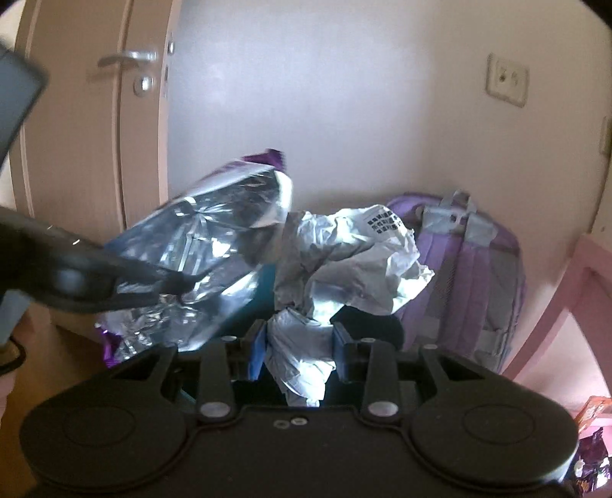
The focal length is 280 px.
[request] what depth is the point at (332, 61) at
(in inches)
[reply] About 17.3 inches.
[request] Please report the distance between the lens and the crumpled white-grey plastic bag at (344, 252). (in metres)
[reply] About 0.126 metres.
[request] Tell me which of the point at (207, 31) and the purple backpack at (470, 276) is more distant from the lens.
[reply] The point at (207, 31).
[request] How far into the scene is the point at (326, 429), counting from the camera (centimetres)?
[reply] About 5.2 centimetres.
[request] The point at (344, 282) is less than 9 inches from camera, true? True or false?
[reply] True.
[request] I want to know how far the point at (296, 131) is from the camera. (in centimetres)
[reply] About 52.8 centimetres.
